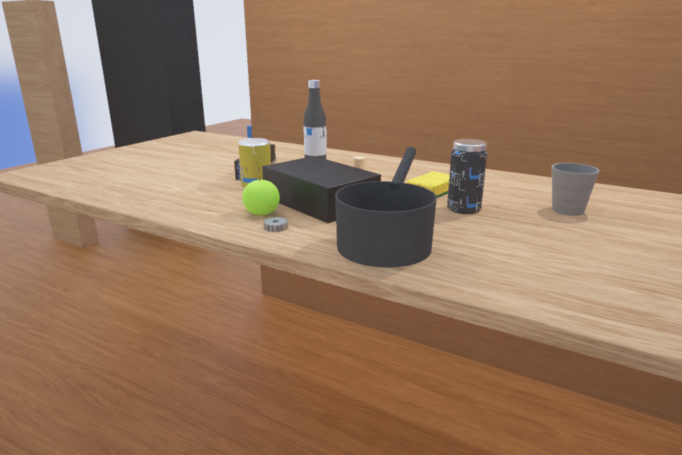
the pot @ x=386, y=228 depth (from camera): 79.2 centimeters
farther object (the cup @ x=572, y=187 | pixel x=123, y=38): pixel x=123, y=38
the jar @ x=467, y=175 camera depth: 101.8 centimeters
